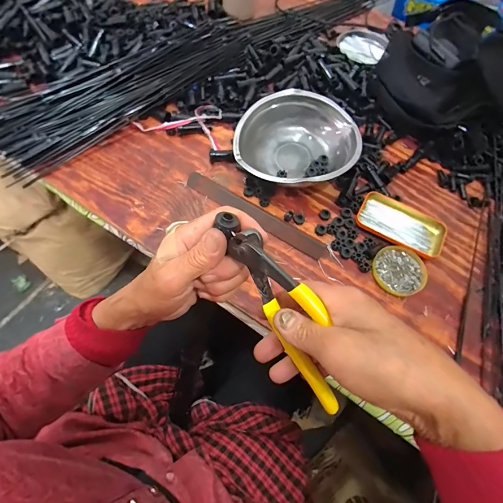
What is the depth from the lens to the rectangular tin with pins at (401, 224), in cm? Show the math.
Edges: (361, 205), (443, 244)
Physical span across the line of sight ~ 15.6 cm
Apparent span = sqrt((443 - 361)**2 + (244 - 205)**2) = 91 px
Focal length ~ 320 px
Distance from the camera = focal length * physical span / apparent span = 320 * 15.6 / 91 = 54.9 cm
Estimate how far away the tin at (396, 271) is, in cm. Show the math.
Edges: (371, 271), (427, 271)
Physical span across the line of sight ~ 8.9 cm
Apparent span = 427 - 371 = 56 px
Distance from the camera = focal length * physical span / apparent span = 320 * 8.9 / 56 = 50.9 cm
